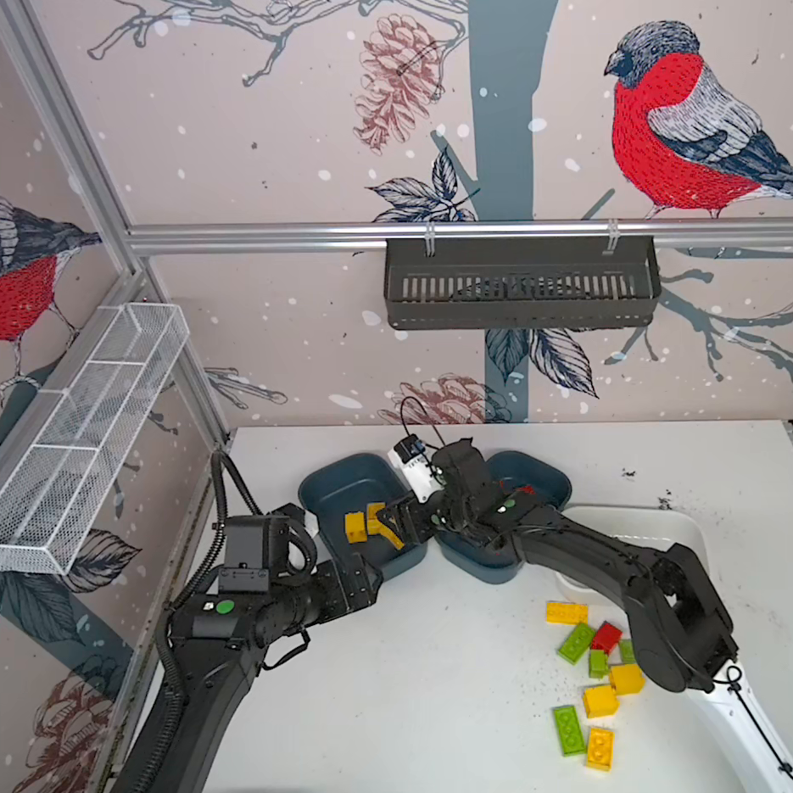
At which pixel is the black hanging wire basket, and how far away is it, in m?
(430, 283), 0.974 m
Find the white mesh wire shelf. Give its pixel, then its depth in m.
(79, 434), 0.810 m
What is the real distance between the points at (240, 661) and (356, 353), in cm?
75.1
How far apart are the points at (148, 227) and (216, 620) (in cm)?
71.5
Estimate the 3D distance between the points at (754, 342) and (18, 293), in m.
1.159
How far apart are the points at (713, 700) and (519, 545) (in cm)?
26.7
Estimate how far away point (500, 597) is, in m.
0.998
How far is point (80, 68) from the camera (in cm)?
80.0
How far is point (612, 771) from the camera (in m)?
0.822
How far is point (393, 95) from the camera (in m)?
0.850
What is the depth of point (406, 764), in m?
0.837
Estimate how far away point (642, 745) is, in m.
0.849
